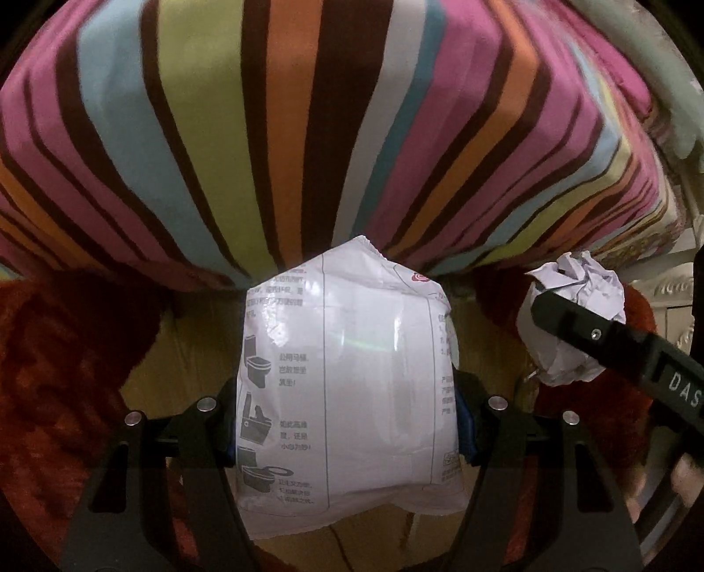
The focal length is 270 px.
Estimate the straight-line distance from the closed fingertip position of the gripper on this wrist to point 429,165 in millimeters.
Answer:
110

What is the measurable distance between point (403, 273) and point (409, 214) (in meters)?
0.102

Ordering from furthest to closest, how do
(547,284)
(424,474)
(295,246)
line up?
1. (295,246)
2. (547,284)
3. (424,474)

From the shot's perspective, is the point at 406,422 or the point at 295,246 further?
the point at 295,246

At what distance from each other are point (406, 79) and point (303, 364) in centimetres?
10.9

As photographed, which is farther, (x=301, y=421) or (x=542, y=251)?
(x=542, y=251)

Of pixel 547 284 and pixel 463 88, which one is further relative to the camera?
pixel 547 284

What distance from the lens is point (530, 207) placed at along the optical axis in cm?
18.7

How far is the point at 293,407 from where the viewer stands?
7.3cm

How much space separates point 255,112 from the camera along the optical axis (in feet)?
0.285

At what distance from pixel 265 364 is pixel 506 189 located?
0.183m

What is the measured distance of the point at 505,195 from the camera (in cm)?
16.8

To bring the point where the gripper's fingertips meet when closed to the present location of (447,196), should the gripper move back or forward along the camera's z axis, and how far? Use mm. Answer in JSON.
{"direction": "forward", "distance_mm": 35}

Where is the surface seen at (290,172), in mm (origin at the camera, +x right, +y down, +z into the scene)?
(-31, -58, 128)

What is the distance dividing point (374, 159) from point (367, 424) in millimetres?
118

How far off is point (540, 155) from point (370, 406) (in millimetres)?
166

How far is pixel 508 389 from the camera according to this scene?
590 millimetres

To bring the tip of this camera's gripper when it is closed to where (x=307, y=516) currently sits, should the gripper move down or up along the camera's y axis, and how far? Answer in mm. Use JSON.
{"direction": "down", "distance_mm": 37}

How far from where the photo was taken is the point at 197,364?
43.6cm

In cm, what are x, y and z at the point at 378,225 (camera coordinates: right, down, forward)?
(1.9, -4.5, 19.5)

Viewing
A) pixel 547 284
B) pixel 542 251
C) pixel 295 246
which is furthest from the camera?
pixel 542 251

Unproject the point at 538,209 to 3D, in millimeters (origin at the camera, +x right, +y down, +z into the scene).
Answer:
(165, -68, 192)

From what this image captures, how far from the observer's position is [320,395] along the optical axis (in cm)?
7.4

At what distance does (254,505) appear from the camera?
5.9cm

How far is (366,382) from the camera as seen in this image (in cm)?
7.6

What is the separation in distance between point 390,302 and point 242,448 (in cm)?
6.6

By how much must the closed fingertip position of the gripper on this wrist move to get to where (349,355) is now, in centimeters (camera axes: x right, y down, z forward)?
(-0.1, -1.4, -5.2)
